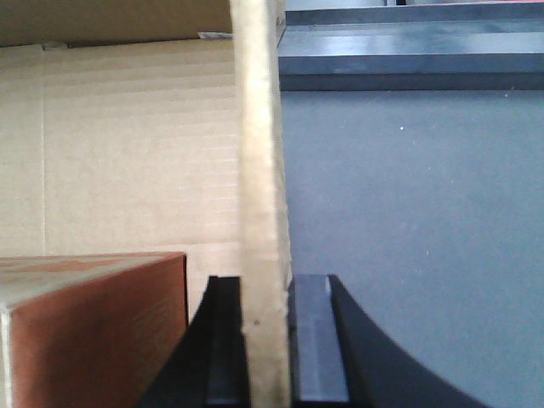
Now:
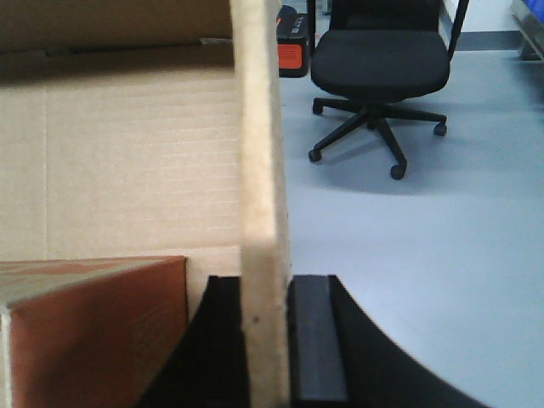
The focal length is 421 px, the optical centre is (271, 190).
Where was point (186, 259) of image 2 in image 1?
[185, 256]
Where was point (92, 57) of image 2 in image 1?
[89, 52]
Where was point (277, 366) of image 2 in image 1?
[278, 369]
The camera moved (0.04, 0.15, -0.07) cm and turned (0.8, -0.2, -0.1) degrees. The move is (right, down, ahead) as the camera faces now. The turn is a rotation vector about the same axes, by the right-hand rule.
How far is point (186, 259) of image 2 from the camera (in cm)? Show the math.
In image 1: (185, 256)
Lens distortion: small
With the camera's turn undone = (185, 256) rotated by (-0.8, 0.2, 0.1) degrees = (186, 262)
Shift in y = 262 - 259 = 3 px, too small to triangulate
Estimated depth ≈ 25.6 cm
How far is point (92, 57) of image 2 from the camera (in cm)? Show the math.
In image 1: (89, 52)
Lens distortion: small
With the camera's turn undone = (89, 52) rotated by (-0.8, 0.2, 0.1) degrees = (92, 58)
Shift in y = 58 - 57 = 1 px, too small to triangulate
Estimated depth ≈ 28.5 cm
